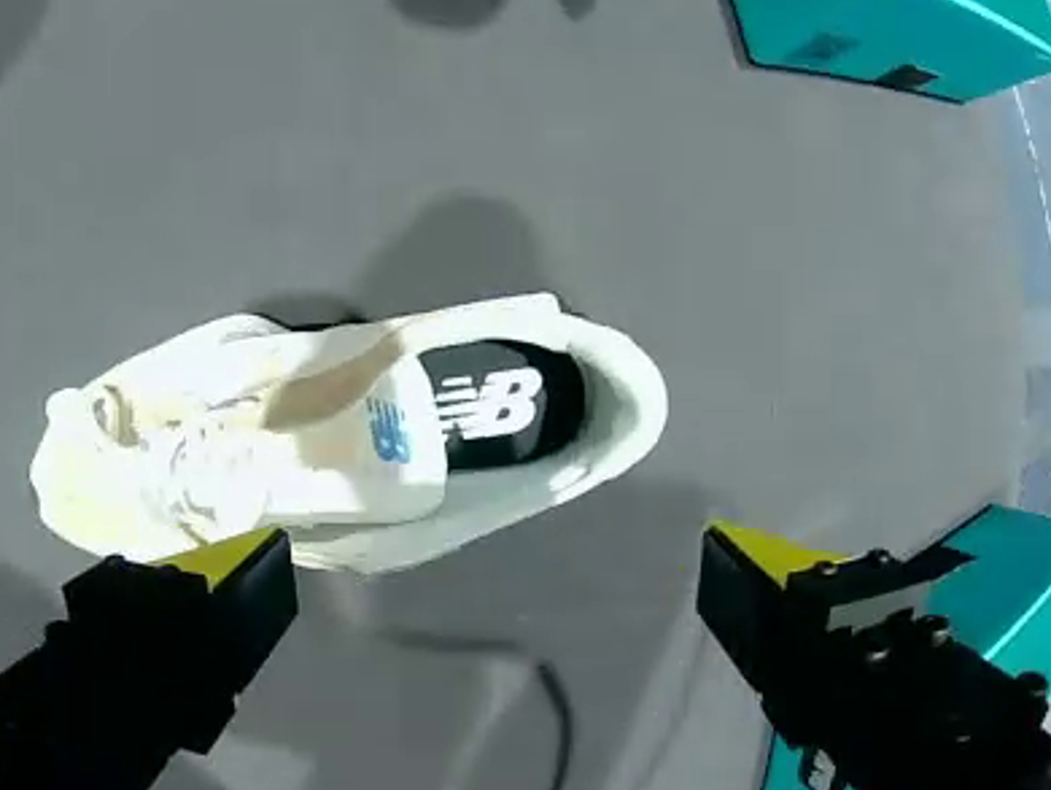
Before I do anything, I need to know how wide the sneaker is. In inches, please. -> About 4 inches, judging by the image.
